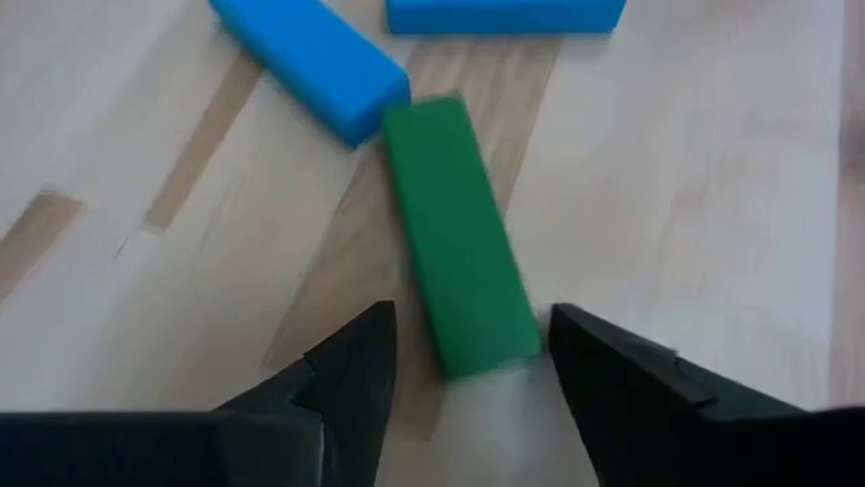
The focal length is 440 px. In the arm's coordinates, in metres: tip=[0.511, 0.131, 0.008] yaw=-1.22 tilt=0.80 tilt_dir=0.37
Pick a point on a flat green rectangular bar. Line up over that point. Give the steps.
Flat green rectangular bar: at (460, 250)
Where the gripper would land: (484, 319)
Gap right in the picture ≈ -0.006 m
Gap up in the picture ≈ 0.014 m
Picture right, in the arm's axes = (cos(yaw), sin(yaw)) = (cos(-1.22), sin(-1.22)) = (0.344, -0.939)
Picture up, in the arm's axes = (-sin(yaw), cos(yaw)) = (0.939, 0.344)
Move = gap right × picture right + gap up × picture up = -0.006 × (0.344, -0.939) + 0.014 × (0.939, 0.344) = (0.011, 0.010) m
Target = tip + move = (0.511, 0.131) + (0.011, 0.010) = (0.522, 0.141) m
Distance to move = √(0.011² + 0.010²) = 0.015 m
Already lined up (within 0.02 m)? 0.015 < 0.02, so yes
